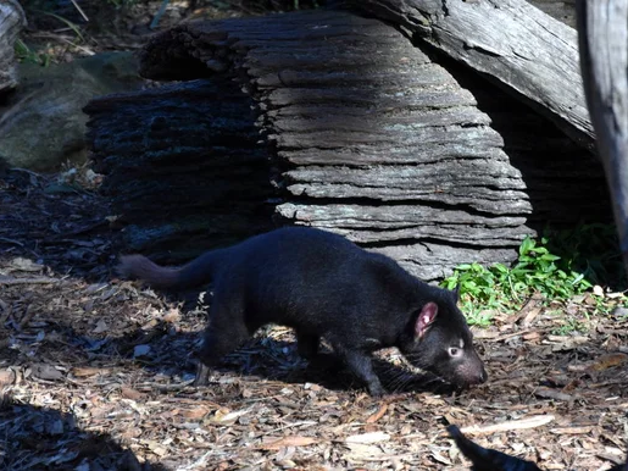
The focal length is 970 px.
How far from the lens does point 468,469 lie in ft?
11.7

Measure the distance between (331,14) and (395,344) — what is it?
206 centimetres

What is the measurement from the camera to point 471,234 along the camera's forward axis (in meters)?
5.41

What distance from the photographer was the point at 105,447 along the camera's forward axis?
153 inches

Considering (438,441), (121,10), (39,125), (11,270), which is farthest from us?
(121,10)

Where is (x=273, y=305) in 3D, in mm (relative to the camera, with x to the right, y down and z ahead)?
(-183, 320, 4414)

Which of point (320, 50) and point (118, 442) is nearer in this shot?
point (118, 442)

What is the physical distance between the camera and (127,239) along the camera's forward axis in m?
6.05

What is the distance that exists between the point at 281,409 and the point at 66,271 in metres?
2.39

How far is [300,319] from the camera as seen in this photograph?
4439 mm

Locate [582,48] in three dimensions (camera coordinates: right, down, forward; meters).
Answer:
(0.59, -0.41, 2.10)

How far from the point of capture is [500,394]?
4349mm

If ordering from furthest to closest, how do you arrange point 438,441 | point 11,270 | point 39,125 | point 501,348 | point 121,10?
point 121,10 > point 39,125 > point 11,270 > point 501,348 > point 438,441

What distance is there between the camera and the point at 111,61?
8965 mm

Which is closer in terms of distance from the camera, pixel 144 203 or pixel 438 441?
pixel 438 441

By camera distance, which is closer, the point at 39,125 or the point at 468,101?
the point at 468,101

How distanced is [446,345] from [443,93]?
1507mm

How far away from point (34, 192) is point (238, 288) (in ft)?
11.9

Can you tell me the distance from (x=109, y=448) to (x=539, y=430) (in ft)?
5.66

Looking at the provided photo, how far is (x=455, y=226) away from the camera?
538 cm

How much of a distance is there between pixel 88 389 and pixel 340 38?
2.30 meters

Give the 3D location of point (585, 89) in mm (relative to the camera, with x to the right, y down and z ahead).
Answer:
(608, -326, 2151)

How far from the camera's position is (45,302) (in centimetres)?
563
